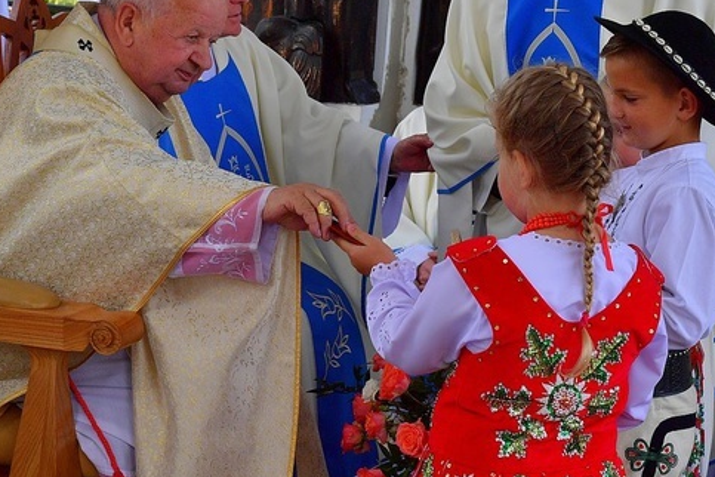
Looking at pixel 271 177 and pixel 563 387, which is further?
pixel 271 177

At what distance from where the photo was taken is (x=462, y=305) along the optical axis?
217 cm

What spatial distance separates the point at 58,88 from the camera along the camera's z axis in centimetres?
300

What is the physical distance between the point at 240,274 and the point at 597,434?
36.2 inches

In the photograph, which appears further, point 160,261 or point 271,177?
point 271,177

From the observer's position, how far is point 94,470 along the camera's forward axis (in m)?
2.91

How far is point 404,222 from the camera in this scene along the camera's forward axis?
5.04 meters

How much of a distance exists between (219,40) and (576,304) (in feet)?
6.20

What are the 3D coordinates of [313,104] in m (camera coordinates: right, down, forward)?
(-0.12, -0.36, 3.87)

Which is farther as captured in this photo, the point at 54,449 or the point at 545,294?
the point at 54,449

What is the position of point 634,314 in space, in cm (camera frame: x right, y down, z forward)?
(43, 12, 222)

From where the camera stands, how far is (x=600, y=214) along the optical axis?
2210mm

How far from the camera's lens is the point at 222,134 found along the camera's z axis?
12.2 feet

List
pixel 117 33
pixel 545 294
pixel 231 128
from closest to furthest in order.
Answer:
pixel 545 294 → pixel 117 33 → pixel 231 128

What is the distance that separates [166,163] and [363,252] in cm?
53

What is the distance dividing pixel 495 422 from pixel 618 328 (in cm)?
24

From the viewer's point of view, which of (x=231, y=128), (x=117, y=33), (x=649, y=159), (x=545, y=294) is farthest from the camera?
(x=231, y=128)

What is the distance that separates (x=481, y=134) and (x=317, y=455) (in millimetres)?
979

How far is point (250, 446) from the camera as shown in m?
3.00

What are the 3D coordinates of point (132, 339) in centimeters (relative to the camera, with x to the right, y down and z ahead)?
(-44, 20, 281)

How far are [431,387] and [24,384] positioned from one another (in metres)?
0.84

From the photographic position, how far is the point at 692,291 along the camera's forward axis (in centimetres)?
247

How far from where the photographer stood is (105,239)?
2.89 m
